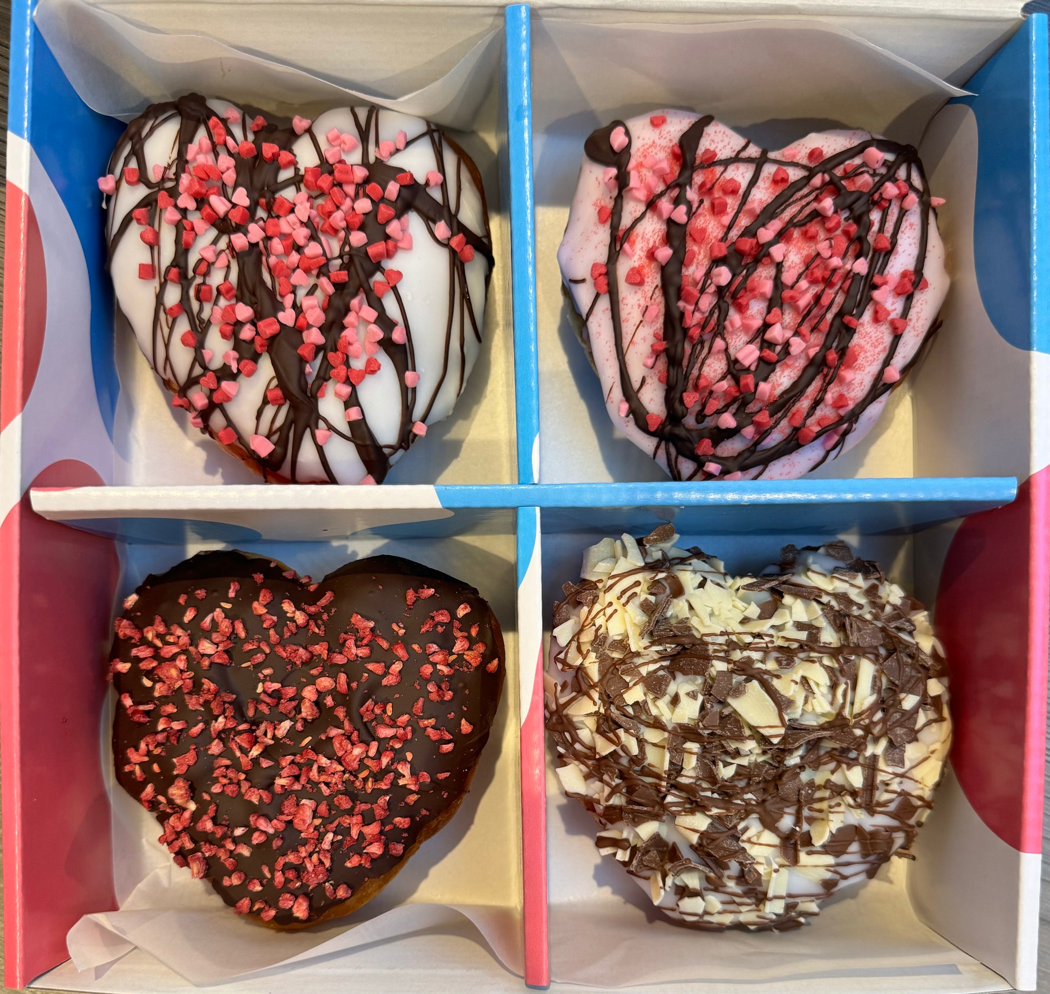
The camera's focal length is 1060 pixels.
> Less than 100 mm between the lens and the white iced doughnut at (745,723)?
(A) Yes
(B) No
B
> If I'm looking through this camera, how far away is the point at (1013,828)?
(A) 76 mm
(B) 111 mm
(C) 162 mm
(D) 236 mm
D
> I need the actual distance from the point at (1036,73) to the white iced doughnut at (745,723), not the on-screen one.
(A) 331 mm
(B) 690 mm
(C) 1441 mm
(D) 158 mm
D
> the depth at the point at (1036,73)?
(A) 234 mm
(B) 140 mm
A
> I want to know how far the point at (633,624) is from the camera.
(A) 390 mm
(B) 244 mm
B
